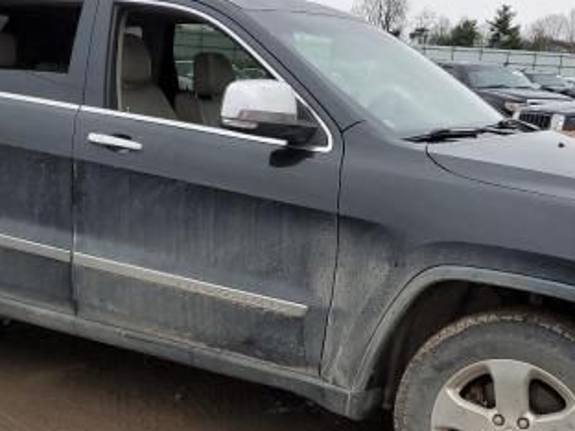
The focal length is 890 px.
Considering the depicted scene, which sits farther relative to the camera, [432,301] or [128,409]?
[128,409]

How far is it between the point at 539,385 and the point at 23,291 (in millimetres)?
2180

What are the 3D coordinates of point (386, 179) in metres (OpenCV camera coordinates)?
(0.33, -0.12, 3.02)

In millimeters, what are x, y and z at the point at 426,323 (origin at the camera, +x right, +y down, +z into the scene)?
(501, 389, 3192)

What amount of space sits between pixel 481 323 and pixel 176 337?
3.95 feet

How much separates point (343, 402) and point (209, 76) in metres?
1.75

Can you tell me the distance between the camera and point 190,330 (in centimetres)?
339

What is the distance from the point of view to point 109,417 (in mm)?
3826

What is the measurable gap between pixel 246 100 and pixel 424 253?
80 cm

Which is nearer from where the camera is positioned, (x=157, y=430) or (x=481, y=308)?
(x=481, y=308)

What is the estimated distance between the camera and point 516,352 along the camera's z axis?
280cm

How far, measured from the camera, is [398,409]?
3.02m

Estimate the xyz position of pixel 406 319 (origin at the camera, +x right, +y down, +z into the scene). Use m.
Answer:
(0.41, 0.36, 3.06)

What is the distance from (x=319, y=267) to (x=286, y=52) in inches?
33.3

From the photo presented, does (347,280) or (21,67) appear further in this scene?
(21,67)

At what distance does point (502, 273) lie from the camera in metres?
2.80

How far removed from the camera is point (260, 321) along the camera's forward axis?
3.22 meters

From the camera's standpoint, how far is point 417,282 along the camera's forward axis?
9.60 ft

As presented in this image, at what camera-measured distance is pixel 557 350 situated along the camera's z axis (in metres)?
2.75

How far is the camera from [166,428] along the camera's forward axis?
3737 millimetres

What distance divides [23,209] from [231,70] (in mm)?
1068
